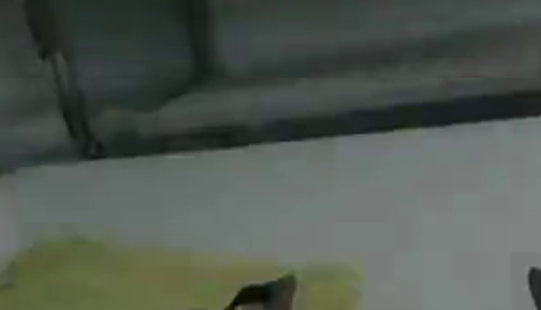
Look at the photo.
- Please tell me the depth of the surface at (369,96) as seen from the camera.
1) 4.314 m
2) 1.079 m
3) 8.627 m
4) 2.157 m
- 2) 1.079 m
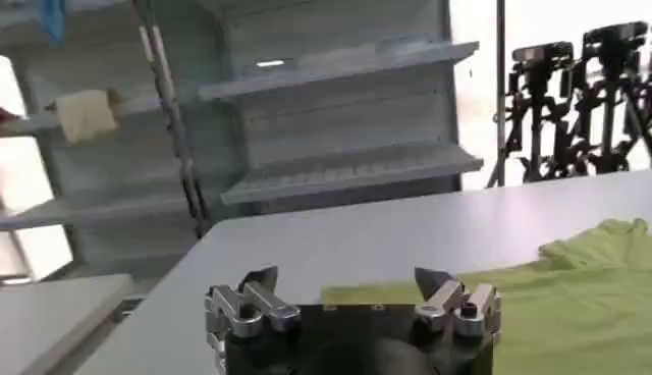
- Please tell me the depth of the surface at (2,257) as seen from the camera.
1) 2.076 m
2) 0.464 m
3) 0.982 m
- 1) 2.076 m
